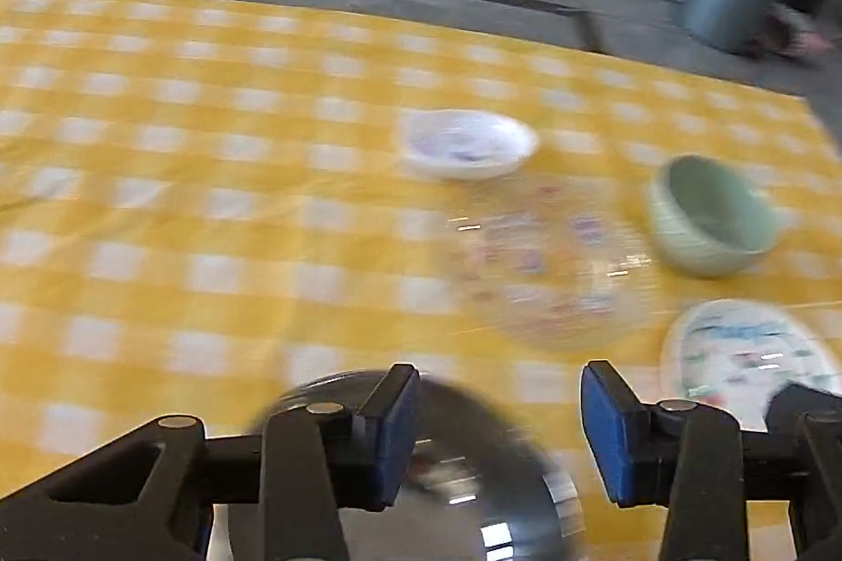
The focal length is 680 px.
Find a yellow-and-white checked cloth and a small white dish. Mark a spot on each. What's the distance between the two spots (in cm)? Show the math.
Yellow-and-white checked cloth: at (60, 219), depth ≈ 36.1 cm
Small white dish: at (449, 145), depth ≈ 50.2 cm
Offset across the image ≈ 24.3 cm
Depth offset = 50.2 − 36.1 = 14.1 cm
Total distance = √(offset across the image² + depth offset²) = √(24.3² + 14.1²) = 28.1 cm
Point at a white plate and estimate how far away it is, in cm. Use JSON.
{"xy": [732, 350], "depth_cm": 42.9}
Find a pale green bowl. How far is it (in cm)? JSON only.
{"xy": [712, 198], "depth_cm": 50.0}
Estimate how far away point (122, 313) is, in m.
0.334
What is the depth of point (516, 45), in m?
0.649
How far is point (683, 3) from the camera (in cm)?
178.1
